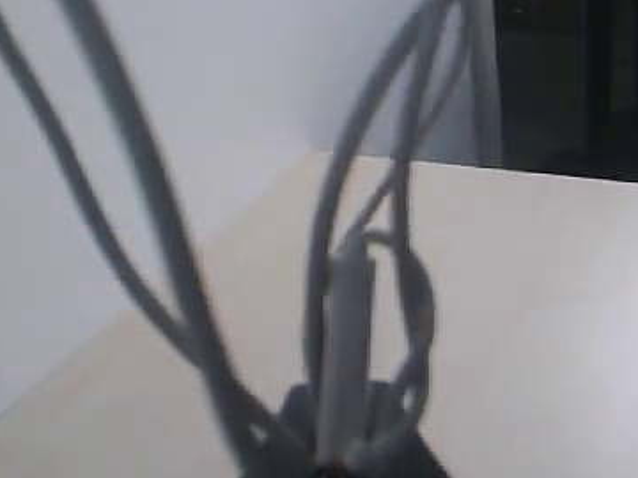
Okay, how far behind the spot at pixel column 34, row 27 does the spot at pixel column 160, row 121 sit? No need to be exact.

6 inches.

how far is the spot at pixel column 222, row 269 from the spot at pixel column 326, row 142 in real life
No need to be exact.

11 inches.

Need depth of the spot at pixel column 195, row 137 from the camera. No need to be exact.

34 inches.

